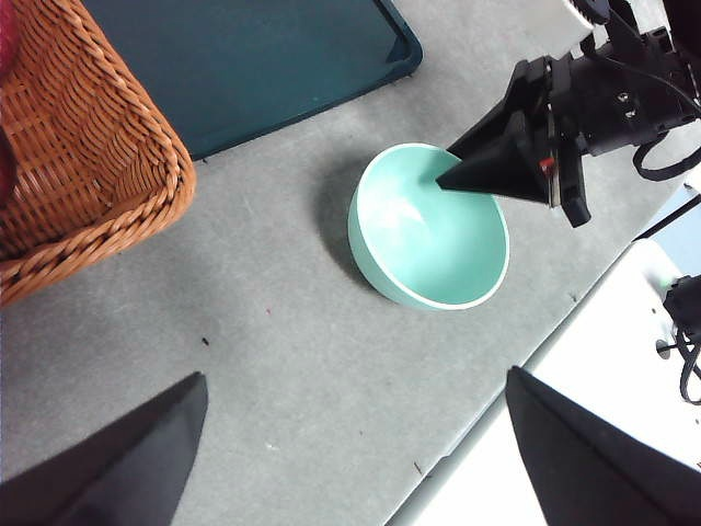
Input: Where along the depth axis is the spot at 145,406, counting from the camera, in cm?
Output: Looks like 10 centimeters.
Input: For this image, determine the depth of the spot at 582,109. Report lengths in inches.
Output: Its depth is about 12 inches.
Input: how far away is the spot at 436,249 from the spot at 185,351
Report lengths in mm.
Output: roughly 196 millimeters
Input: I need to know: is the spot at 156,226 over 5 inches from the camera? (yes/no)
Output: Yes
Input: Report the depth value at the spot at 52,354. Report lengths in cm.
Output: The depth is 26 centimeters.
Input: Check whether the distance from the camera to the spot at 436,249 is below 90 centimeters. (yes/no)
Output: Yes
